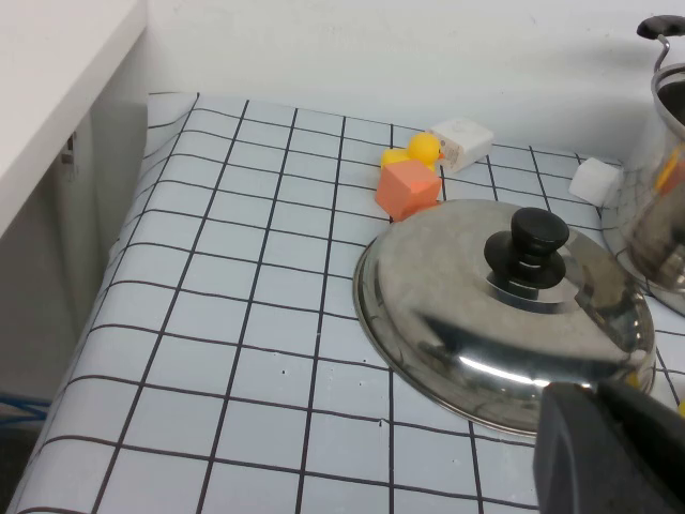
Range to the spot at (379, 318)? ~440 millimetres
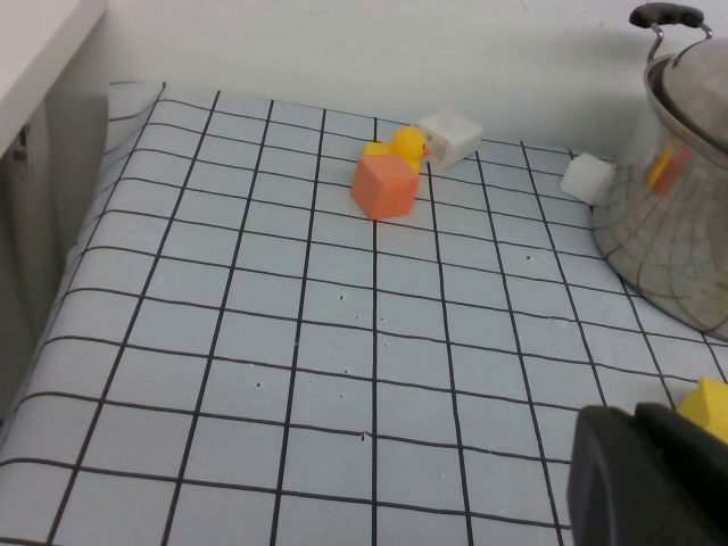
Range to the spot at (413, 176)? ~539 millimetres
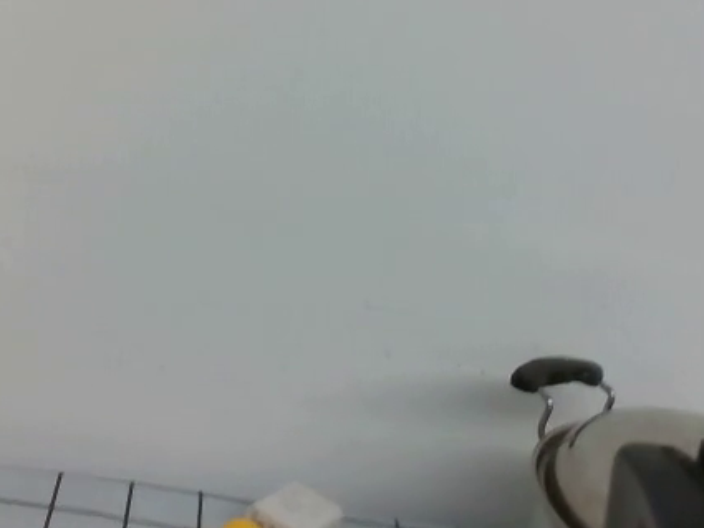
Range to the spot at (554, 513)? ~566 millimetres
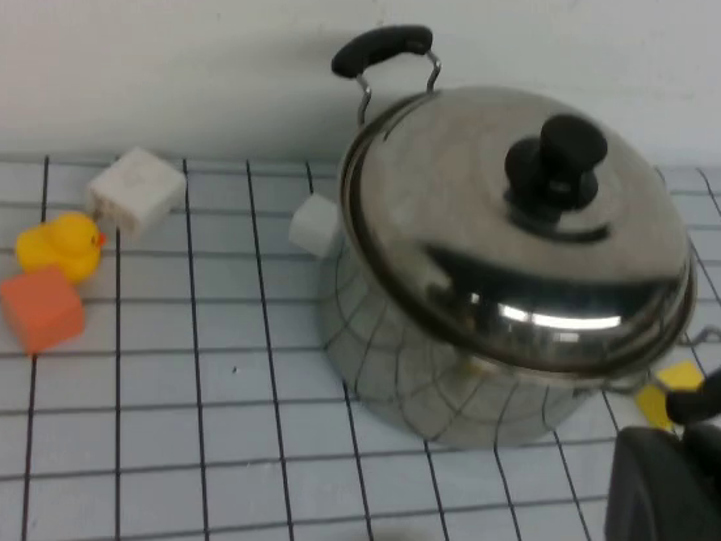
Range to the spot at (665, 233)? ~469 millimetres
